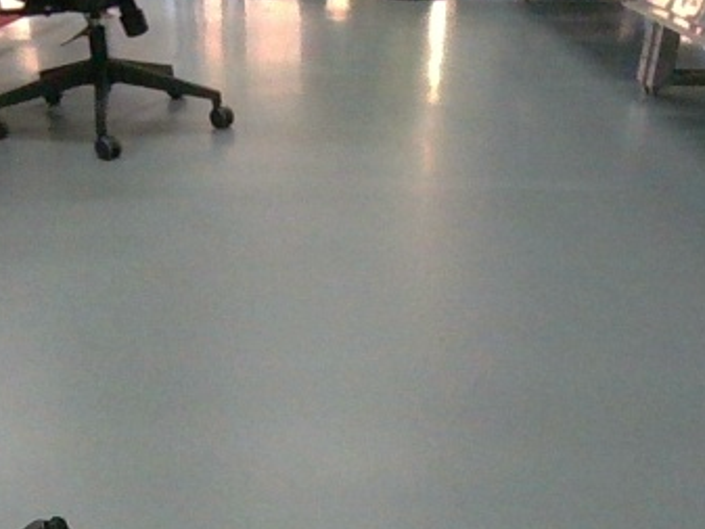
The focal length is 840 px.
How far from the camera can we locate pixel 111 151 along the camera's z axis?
6.765ft

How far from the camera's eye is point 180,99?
2586 millimetres

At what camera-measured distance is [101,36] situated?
2270 mm

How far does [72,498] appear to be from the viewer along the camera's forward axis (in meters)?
0.942
